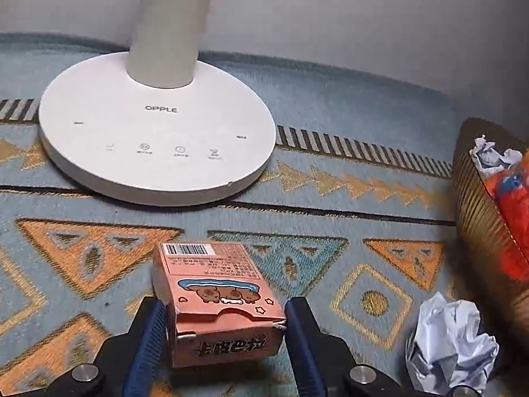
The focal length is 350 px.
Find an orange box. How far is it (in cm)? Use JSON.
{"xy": [224, 313], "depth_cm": 11.6}
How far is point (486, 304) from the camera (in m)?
0.204
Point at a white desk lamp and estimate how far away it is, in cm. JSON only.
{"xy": [147, 125], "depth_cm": 20.3}
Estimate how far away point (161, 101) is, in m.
0.223
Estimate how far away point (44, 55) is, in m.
0.255
